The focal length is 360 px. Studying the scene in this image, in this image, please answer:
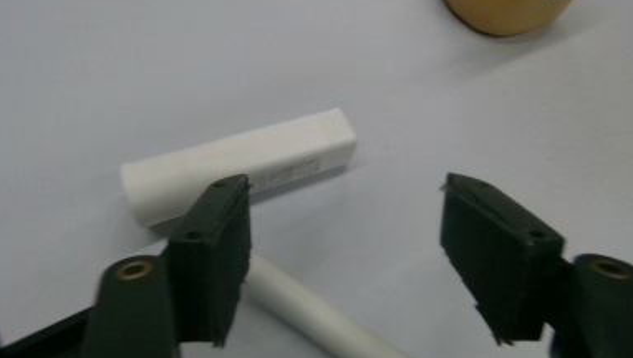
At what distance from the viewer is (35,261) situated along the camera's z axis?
0.416 feet

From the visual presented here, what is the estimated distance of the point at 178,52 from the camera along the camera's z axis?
0.19 m

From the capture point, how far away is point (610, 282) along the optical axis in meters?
0.06

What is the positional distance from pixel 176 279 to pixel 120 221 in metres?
0.09

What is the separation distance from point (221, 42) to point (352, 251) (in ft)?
0.43

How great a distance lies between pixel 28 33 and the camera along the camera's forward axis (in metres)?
0.18

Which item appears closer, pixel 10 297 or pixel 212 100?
pixel 10 297

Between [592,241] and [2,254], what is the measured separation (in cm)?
23.7

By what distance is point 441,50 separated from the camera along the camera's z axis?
212mm

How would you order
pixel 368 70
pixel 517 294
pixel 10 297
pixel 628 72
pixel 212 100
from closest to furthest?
pixel 517 294
pixel 10 297
pixel 212 100
pixel 368 70
pixel 628 72

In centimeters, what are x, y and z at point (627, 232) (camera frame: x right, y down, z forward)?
(14.1, 2.4, 16.4)

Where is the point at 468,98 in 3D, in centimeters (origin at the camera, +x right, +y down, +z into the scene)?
(8.2, -4.3, 19.5)

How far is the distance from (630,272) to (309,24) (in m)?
0.19

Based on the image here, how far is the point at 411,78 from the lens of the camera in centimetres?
19.7

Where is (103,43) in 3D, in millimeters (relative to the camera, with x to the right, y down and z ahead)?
(-110, -70, 183)

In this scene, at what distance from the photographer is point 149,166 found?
125mm

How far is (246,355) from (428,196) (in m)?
0.10

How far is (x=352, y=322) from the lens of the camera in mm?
122

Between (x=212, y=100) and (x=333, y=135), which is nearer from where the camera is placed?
(x=333, y=135)

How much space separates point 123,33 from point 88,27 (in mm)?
19

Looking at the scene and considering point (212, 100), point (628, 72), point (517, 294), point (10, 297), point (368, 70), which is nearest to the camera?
point (517, 294)

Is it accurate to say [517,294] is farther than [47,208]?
No

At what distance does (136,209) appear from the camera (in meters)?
0.12
